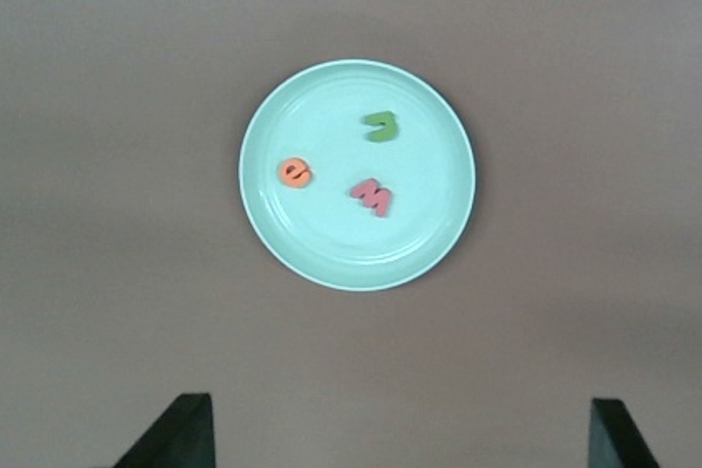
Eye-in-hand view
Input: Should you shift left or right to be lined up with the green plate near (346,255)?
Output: left
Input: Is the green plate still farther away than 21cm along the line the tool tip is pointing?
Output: yes
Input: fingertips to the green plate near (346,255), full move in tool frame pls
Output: 7.7cm left; 5.5cm down; 40.5cm forward
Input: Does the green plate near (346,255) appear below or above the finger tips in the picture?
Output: above
